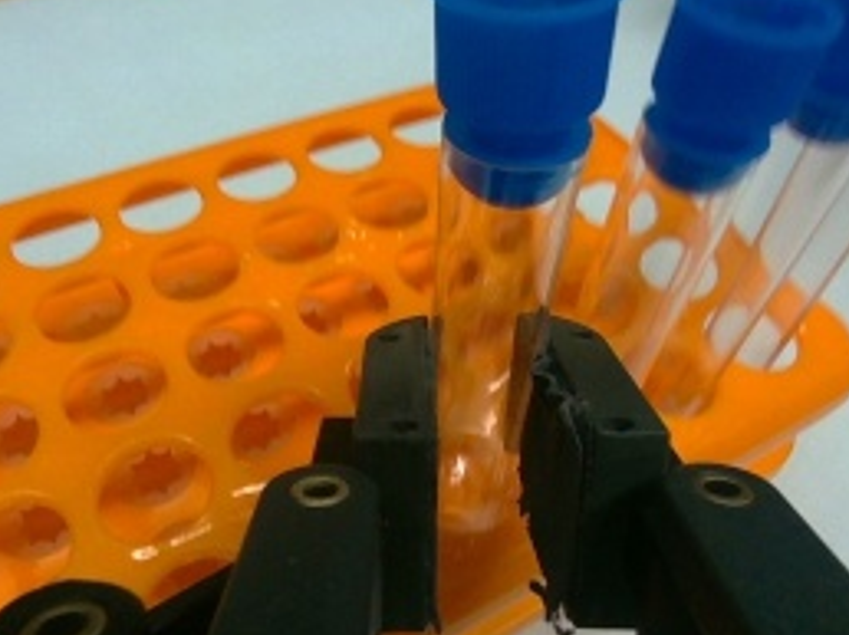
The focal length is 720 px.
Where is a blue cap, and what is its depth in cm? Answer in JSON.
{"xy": [751, 24], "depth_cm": 7.0}
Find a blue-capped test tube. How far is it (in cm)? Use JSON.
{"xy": [524, 11], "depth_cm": 4.8}
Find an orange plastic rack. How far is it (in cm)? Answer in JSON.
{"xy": [24, 386], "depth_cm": 12.7}
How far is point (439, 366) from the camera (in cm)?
8.3
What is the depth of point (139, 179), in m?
0.162
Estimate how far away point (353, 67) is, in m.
0.286
